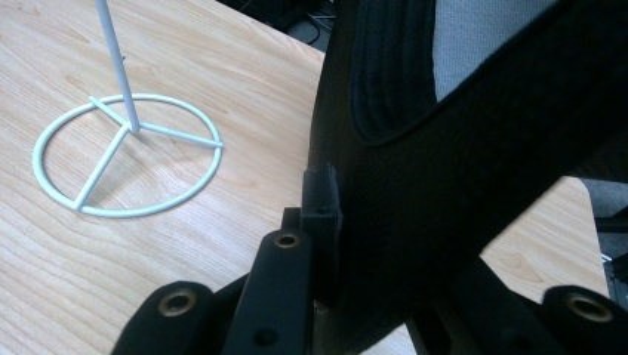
I'm trying to figure out if the surface at <409, 261> or the surface at <493, 261> is closer to the camera. Which? surface at <409, 261>
The surface at <202, 93> and the surface at <43, 198>: which one is nearer to the camera? surface at <43, 198>
What is the depth value of the surface at <329, 17>, in centimeters? Roughly is fine. 196
